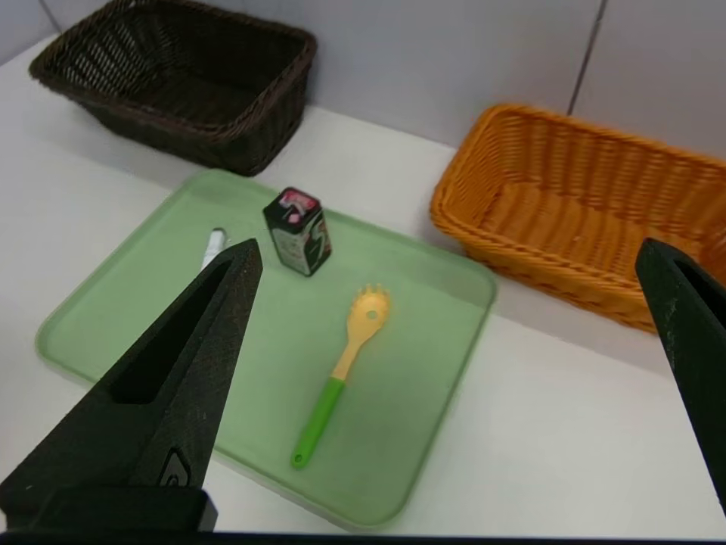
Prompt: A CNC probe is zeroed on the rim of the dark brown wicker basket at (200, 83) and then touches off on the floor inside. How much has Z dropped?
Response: approximately 9.2 cm

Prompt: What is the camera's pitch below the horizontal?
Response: approximately 55 deg

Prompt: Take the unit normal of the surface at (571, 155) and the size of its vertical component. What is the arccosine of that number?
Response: approximately 79 deg

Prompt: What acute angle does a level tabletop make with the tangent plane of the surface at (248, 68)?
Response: approximately 83 deg

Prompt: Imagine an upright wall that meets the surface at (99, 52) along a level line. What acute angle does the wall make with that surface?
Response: approximately 9 deg

